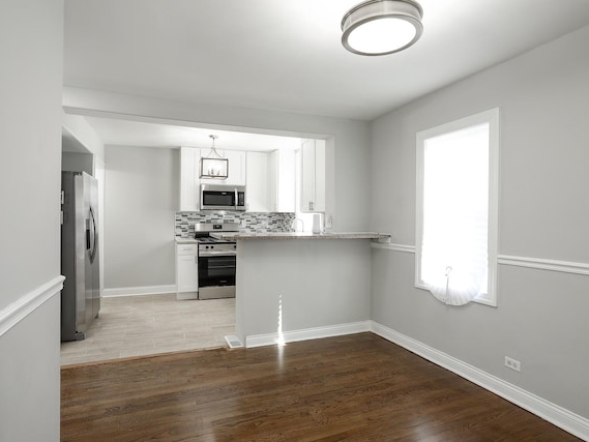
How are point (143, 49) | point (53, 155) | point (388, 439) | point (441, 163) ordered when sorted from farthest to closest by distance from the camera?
point (441, 163) → point (143, 49) → point (388, 439) → point (53, 155)

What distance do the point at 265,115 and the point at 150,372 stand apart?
271cm

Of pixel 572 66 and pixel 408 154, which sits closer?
pixel 572 66

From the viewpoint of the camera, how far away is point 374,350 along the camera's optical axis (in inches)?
143

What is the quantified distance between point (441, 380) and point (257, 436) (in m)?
1.61

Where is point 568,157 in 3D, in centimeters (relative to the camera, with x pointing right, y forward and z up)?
(175, 228, 40)

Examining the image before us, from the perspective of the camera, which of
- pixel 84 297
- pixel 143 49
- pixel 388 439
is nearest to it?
pixel 388 439

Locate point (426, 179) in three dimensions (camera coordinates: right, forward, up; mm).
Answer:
(1277, 3481, 399)

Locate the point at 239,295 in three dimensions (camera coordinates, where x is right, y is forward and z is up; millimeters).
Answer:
(-573, 3828, -780)

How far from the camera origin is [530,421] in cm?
234

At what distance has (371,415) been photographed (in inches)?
95.0

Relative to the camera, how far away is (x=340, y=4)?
202 cm

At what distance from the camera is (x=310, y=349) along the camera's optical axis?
12.1 feet

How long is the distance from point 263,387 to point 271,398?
0.60ft

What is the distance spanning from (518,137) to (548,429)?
76.5 inches

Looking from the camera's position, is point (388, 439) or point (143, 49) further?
point (143, 49)

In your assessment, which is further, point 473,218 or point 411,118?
point 411,118

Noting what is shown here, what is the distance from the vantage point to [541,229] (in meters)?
2.44

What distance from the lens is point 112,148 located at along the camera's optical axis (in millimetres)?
6150

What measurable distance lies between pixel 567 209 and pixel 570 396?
1179mm

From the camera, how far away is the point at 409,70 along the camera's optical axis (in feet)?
9.49

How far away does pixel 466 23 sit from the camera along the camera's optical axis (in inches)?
85.8

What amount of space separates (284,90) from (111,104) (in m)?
1.61
